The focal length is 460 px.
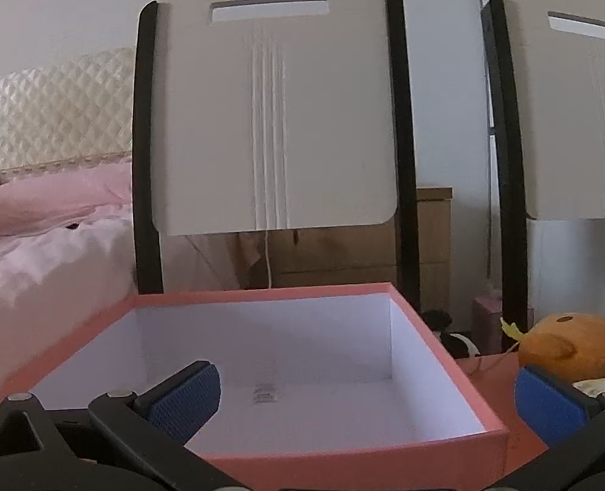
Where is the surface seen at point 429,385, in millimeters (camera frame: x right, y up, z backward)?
(94, -106, -325)

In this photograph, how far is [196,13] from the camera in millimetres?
523

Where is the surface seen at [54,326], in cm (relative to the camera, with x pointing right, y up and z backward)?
(-21.8, -6.7, -35.3)

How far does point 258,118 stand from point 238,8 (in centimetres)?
15.8

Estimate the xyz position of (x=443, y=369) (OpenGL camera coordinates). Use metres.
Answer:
(0.090, -0.081, -0.280)

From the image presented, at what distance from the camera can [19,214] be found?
3.014 ft

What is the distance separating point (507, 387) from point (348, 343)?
185 mm

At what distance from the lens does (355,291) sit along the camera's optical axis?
0.502 metres

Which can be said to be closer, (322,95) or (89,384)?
(89,384)

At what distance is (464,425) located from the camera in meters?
0.232

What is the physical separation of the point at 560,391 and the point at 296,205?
443 millimetres

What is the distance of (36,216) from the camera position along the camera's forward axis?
3.027 feet

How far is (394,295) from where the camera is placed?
477 millimetres

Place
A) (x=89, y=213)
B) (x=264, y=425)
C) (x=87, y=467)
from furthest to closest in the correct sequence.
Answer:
(x=89, y=213) > (x=264, y=425) > (x=87, y=467)

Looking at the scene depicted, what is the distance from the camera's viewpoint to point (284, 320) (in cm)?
50.8

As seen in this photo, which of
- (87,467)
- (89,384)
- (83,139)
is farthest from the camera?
(83,139)

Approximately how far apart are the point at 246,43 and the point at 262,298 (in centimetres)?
30.8

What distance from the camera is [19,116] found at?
125.2cm

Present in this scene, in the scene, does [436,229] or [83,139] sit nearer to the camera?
[436,229]

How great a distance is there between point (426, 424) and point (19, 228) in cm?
95.2

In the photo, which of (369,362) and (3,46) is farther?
(3,46)

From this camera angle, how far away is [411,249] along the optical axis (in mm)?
525

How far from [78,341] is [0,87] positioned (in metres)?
1.367
